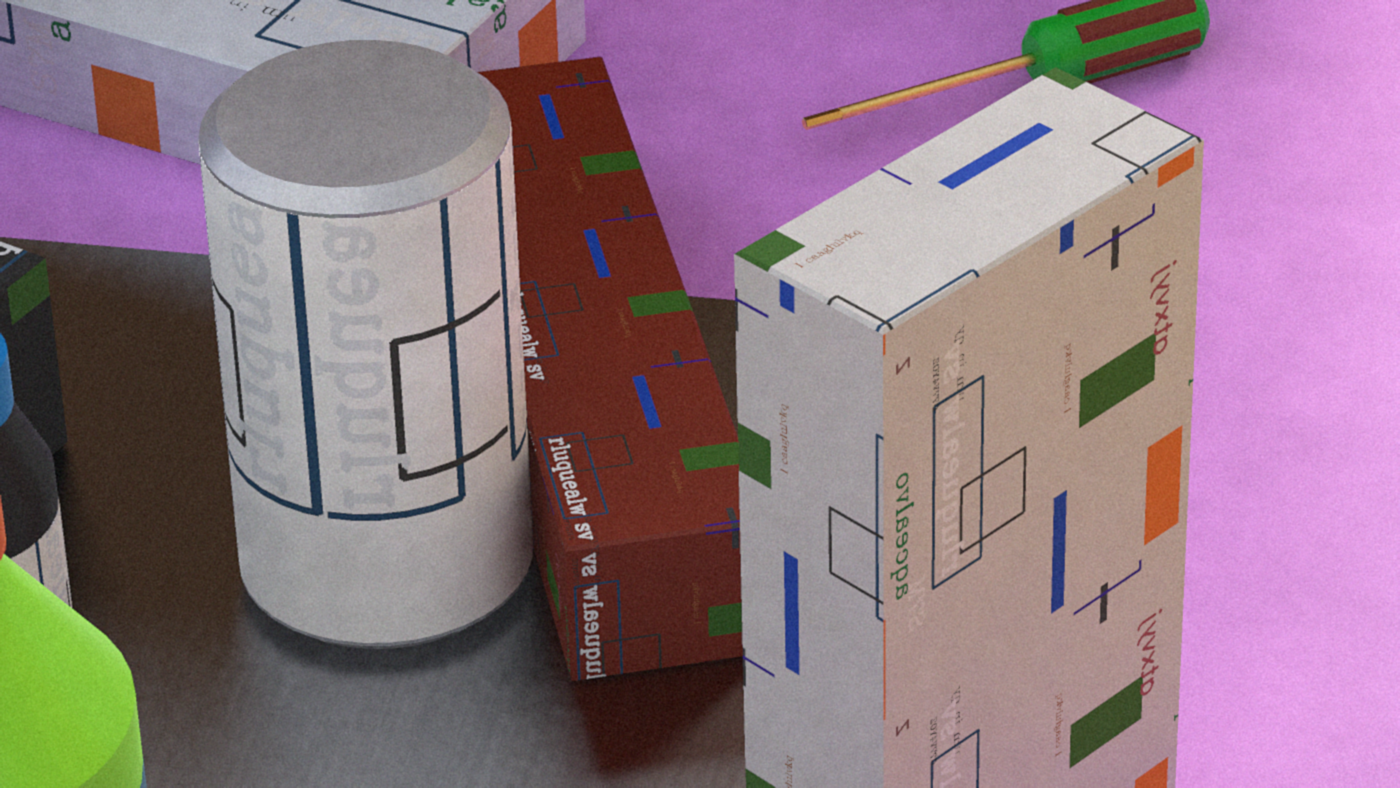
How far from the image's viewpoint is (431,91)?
105.0 centimetres

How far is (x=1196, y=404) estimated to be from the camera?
1160 millimetres

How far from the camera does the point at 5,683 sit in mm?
873

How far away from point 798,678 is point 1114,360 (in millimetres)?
86

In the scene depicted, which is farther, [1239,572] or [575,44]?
[575,44]

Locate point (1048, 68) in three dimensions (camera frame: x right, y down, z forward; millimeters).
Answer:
(89, -83, 1262)

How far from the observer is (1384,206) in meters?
1.226

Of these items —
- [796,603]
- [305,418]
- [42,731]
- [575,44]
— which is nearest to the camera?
[42,731]

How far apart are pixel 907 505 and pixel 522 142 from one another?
0.300 metres

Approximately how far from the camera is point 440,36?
4.055ft

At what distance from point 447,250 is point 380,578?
0.083m

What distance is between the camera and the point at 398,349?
1041mm

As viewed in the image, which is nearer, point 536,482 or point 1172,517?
point 1172,517

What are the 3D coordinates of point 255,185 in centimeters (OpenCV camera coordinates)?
(-9.2, -4.3, 102.6)

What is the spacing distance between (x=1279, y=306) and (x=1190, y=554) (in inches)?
3.99

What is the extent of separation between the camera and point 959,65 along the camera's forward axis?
1.284 m

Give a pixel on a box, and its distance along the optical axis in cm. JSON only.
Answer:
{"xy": [616, 394], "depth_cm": 110.4}

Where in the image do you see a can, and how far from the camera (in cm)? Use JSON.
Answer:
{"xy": [370, 340], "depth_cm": 103.8}

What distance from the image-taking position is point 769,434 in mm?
922
